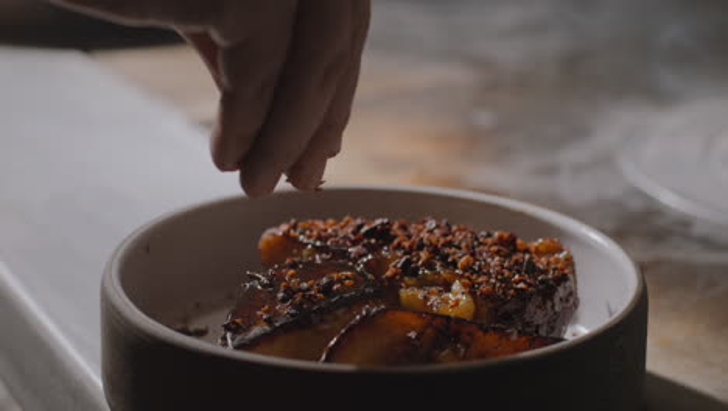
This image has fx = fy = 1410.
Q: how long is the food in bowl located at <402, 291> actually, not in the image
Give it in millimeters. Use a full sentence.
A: Taking its longest dimension, the food in bowl located at <402, 291> measures about 105 mm.
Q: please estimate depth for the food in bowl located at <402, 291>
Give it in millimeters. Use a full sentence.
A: The camera's distance to the food in bowl located at <402, 291> comes out to 439 mm.
